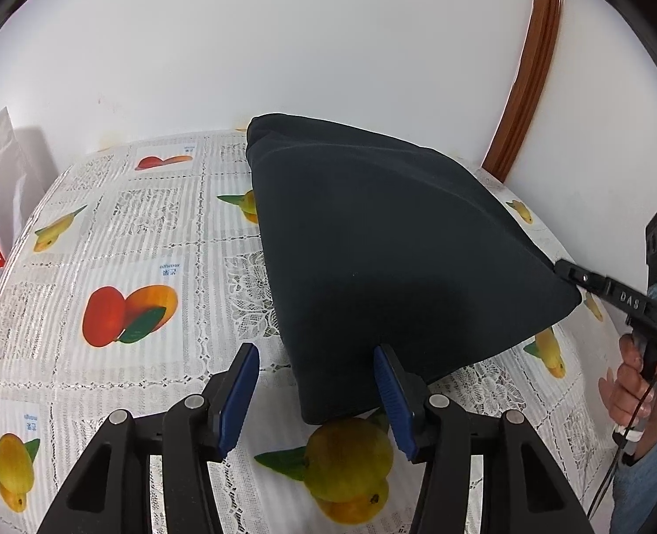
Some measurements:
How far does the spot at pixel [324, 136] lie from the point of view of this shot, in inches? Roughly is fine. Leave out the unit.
12
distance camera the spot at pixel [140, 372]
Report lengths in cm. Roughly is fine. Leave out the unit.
13
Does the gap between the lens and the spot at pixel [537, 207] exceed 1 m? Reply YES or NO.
NO.
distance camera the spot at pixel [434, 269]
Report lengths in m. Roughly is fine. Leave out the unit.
0.15
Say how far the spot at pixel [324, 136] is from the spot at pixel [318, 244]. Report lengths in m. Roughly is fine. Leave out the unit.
0.20
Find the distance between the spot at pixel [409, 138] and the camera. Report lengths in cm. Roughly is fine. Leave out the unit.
52
